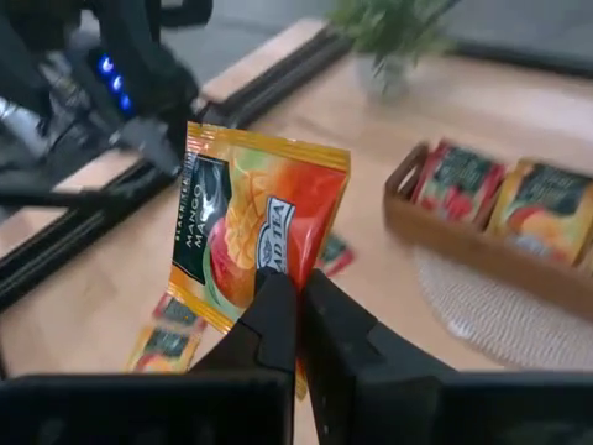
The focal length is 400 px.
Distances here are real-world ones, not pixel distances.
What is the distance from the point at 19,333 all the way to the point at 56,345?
0.221ft

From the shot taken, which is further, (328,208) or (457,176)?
(457,176)

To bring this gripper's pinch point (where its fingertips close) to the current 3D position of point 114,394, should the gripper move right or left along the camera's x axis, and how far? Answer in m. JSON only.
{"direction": "left", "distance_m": 0.017}

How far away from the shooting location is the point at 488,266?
1.149ft

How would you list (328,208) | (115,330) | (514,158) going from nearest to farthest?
(328,208) → (115,330) → (514,158)

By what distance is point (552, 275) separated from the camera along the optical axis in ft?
1.020

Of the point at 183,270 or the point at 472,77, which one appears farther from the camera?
the point at 472,77

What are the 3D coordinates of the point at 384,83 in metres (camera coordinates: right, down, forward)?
(0.116, -0.185, 0.540)

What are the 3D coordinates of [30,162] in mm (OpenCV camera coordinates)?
(-1422, -320, 2016)

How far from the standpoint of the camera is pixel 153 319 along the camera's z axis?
418 mm

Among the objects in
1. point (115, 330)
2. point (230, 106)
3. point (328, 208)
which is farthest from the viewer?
point (230, 106)

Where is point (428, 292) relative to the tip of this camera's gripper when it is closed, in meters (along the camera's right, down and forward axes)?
(0.116, 0.045, 0.261)

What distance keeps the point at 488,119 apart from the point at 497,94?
0.167 ft

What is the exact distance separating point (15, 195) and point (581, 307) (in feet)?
1.816

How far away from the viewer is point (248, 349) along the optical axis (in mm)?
61

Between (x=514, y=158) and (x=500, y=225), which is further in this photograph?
(x=514, y=158)

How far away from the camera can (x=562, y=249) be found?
32.1 centimetres

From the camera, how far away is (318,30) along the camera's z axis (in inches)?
29.91

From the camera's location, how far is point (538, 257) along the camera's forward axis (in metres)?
0.313

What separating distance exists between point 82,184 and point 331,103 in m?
0.422

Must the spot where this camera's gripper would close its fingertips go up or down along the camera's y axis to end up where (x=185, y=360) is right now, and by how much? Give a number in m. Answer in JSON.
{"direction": "down", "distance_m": 0.114}

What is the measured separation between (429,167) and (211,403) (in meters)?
0.390

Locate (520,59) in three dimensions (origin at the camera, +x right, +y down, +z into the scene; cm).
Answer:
(29.9, -21.8, 55.5)

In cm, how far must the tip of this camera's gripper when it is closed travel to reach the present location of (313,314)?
2.7

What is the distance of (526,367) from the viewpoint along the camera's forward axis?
31.2cm

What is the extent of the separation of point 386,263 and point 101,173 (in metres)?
0.483

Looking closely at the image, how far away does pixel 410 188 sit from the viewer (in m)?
0.400
